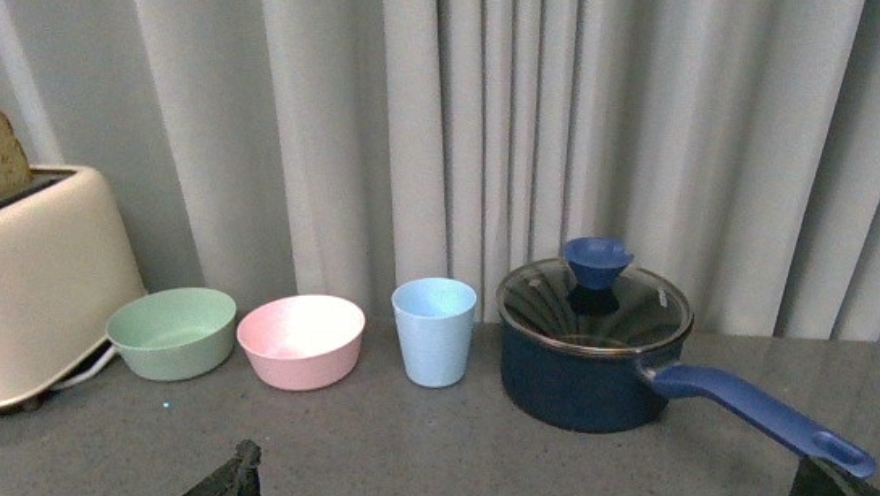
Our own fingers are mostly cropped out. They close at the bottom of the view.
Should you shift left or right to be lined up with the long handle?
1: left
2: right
2

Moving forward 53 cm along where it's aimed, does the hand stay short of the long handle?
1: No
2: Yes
1

